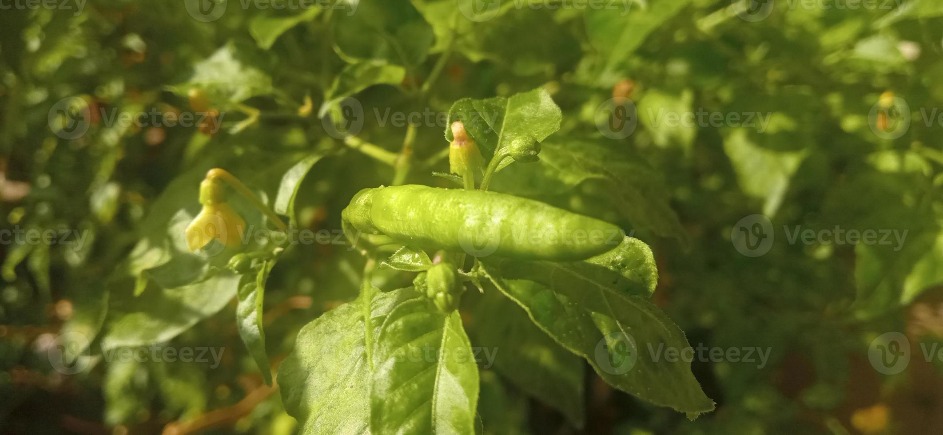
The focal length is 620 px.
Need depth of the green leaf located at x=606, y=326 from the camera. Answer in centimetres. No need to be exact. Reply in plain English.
That's 10 centimeters.
